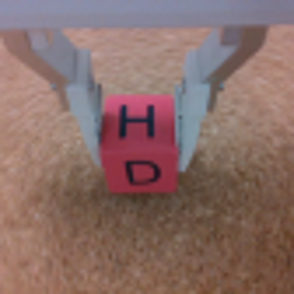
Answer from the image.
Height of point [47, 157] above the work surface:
0.0 centimeters
